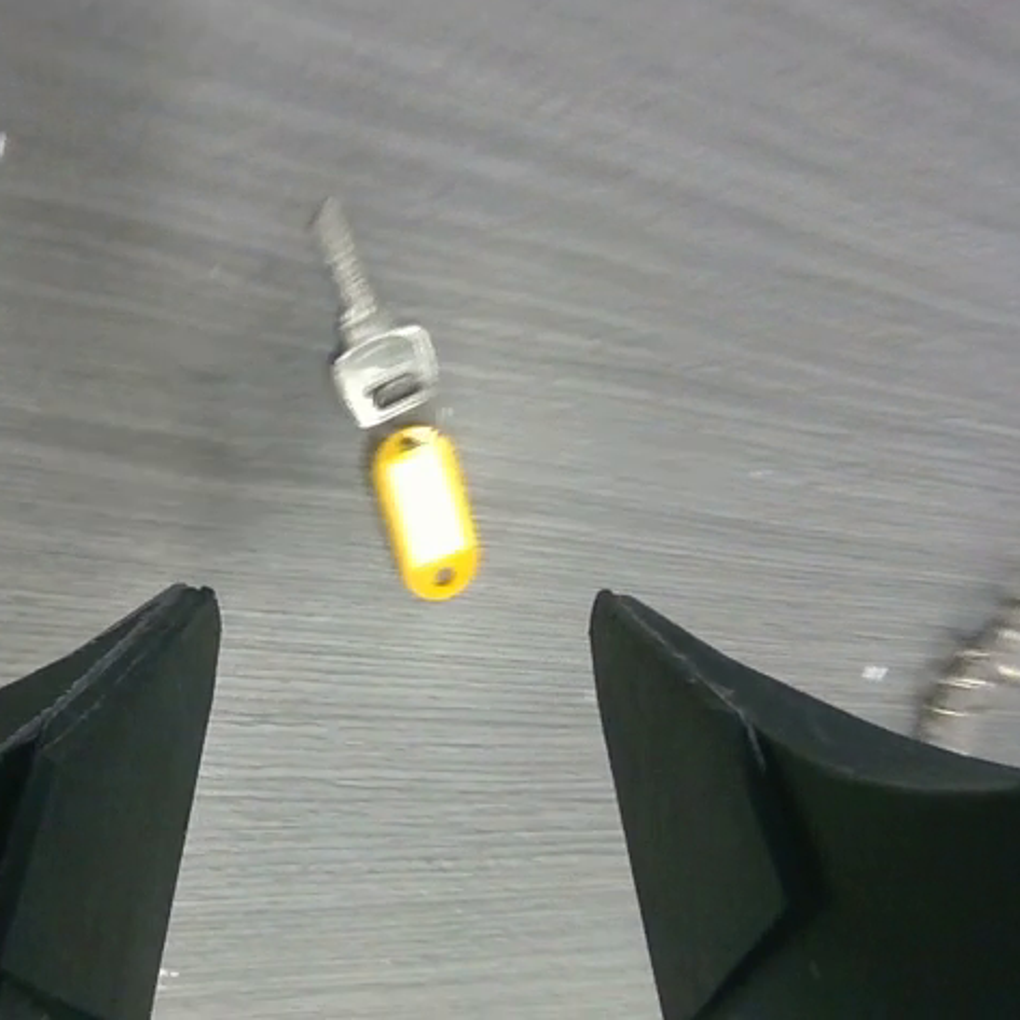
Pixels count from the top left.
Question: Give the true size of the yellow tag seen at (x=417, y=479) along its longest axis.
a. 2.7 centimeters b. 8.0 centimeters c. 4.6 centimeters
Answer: c

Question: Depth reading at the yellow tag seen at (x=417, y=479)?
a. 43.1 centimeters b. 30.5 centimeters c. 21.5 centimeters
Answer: c

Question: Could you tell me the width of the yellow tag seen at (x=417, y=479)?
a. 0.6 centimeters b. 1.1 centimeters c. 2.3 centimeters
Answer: c

